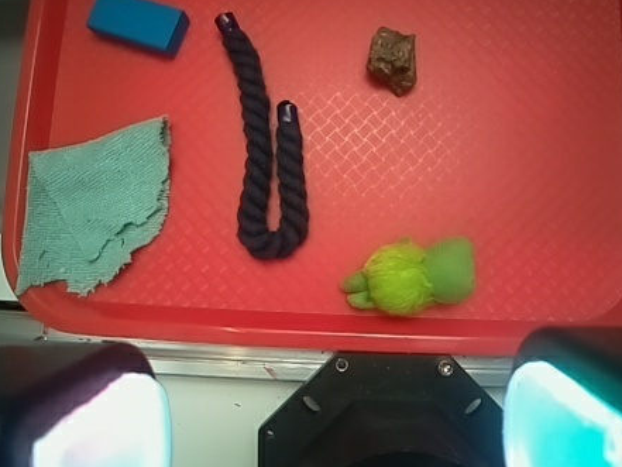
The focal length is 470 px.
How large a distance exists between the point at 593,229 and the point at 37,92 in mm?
407

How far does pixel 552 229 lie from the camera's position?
0.315m

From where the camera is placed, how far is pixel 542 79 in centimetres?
31.9

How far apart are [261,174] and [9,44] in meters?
0.240

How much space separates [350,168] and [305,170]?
0.103 ft

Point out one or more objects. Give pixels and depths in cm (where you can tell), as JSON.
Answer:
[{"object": "green-yellow plush toy", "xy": [413, 277], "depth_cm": 29.0}, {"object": "navy rope", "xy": [263, 141]}, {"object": "tray", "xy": [528, 199], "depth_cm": 31.7}, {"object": "pale teal cloth", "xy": [92, 202], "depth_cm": 32.1}, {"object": "blue block", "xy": [140, 20], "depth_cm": 31.9}]

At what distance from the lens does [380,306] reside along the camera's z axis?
30.0 centimetres

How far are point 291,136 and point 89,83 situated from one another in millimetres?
156

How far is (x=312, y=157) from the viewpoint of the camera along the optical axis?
322 mm

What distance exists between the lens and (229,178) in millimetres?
324

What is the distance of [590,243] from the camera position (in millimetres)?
314

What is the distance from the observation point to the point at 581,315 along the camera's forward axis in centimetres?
31.1

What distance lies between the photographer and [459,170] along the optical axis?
0.319 metres

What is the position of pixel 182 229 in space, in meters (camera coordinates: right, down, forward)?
(-0.089, -0.003, 0.324)

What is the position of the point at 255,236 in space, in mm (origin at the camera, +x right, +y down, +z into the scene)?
(-37, 2, 313)
